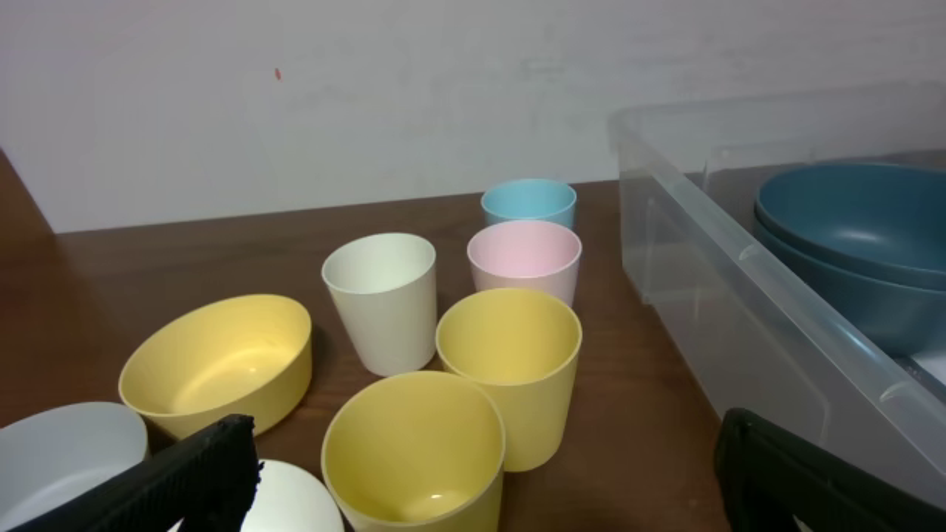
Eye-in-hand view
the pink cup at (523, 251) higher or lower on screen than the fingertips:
Higher
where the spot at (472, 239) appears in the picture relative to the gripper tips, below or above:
Above
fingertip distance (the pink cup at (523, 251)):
11 in
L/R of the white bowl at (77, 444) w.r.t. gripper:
Left
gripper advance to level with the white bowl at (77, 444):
6 in
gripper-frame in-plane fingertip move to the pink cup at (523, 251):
Right by 1 in / down by 3 in
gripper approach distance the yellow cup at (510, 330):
7 in
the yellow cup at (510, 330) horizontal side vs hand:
Right
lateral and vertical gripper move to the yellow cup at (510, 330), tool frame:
Right by 1 in / down by 4 in
